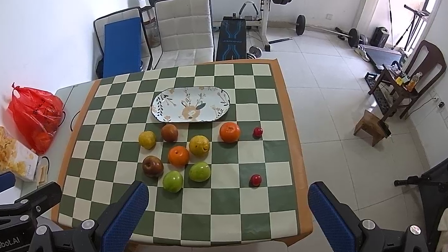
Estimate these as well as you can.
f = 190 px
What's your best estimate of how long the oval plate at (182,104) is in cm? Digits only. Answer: 27.9
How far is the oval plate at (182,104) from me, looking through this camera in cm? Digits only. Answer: 67.4
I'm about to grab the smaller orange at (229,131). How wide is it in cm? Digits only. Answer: 6.2
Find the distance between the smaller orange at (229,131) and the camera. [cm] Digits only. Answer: 56.7
